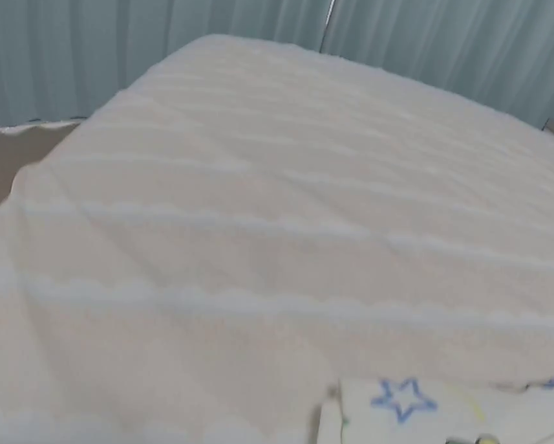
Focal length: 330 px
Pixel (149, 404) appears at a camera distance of 5.0 inches.
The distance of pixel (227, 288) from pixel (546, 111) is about 77.8 inches.
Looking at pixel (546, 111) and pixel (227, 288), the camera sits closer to pixel (227, 288).
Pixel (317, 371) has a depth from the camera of 5.7 inches.
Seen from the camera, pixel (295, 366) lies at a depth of 5.8 inches.
